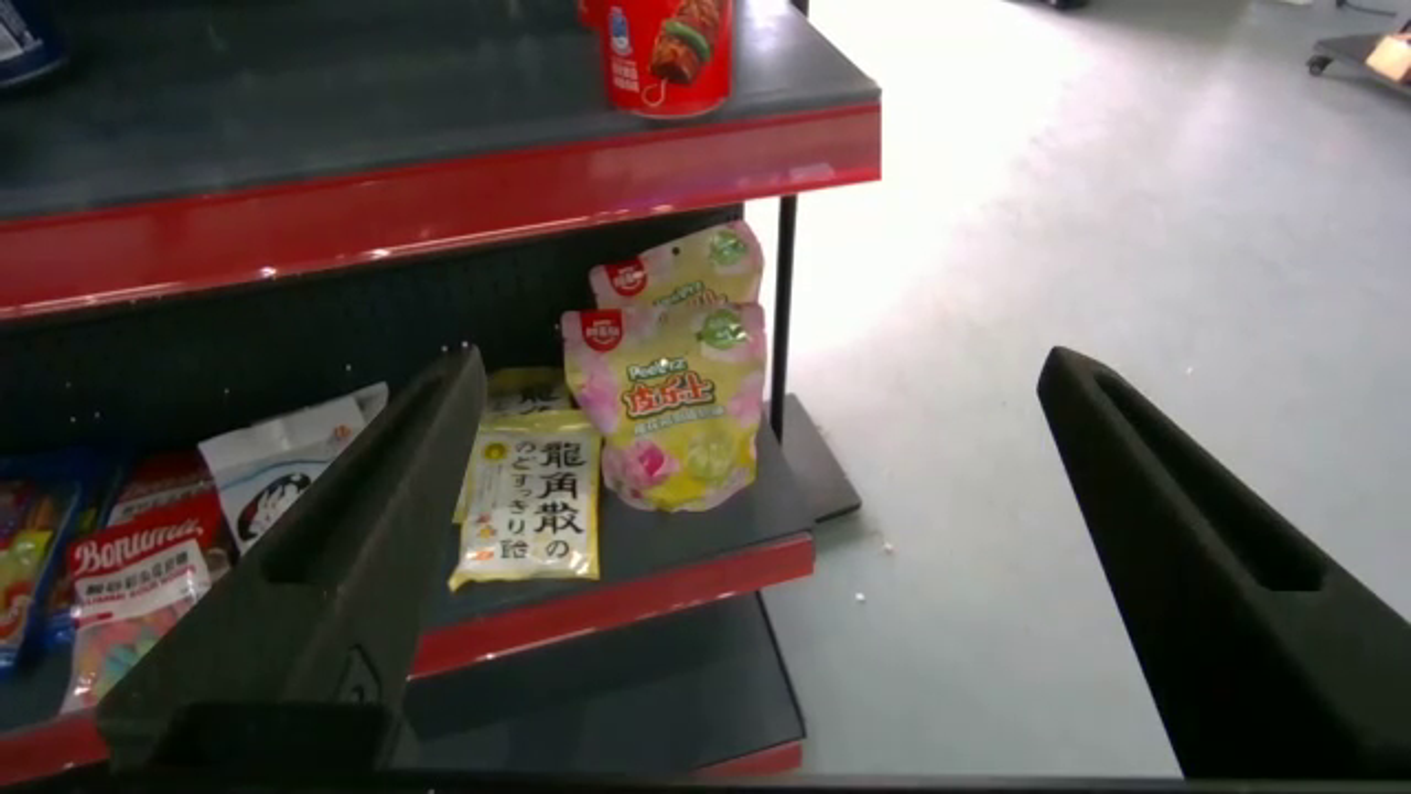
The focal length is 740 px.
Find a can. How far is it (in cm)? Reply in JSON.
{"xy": [669, 36], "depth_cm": 33.5}
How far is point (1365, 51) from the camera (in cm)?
259.9
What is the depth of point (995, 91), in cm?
262.6
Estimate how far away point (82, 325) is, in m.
0.677
